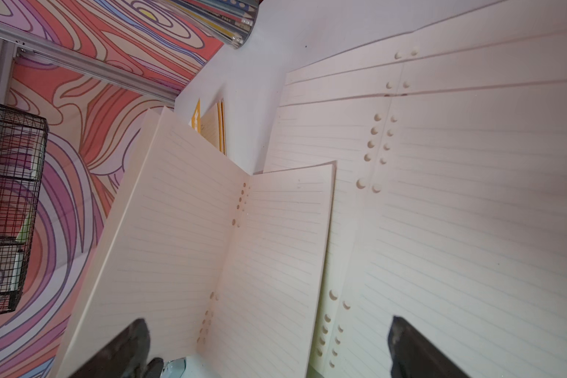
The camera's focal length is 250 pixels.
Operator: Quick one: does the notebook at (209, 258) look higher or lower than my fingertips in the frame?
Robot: Higher.
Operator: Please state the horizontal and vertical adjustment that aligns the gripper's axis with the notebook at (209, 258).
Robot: 7.8 centimetres left, 11.4 centimetres down.
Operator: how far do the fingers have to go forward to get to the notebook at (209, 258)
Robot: 17.2 centimetres.
